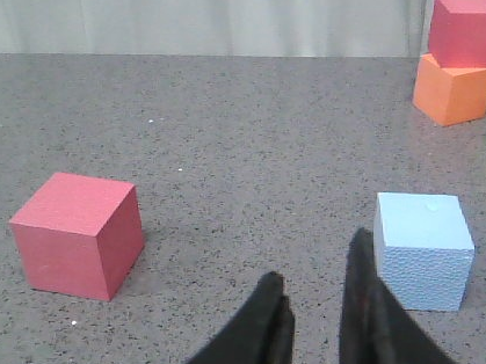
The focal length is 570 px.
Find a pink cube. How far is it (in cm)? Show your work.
Location: (78, 227)
Opposite edges: (9, 223), (142, 245)
Apparent size = √((142 - 9)² + (245 - 223)²) = 135 px
True size ≈ 9.2 cm
Distance from the camera = focal length · true size / apparent size = 570 · 9.2 / 135 = 38.8 cm
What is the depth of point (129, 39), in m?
0.742
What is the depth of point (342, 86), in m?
0.705
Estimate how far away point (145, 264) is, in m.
0.431
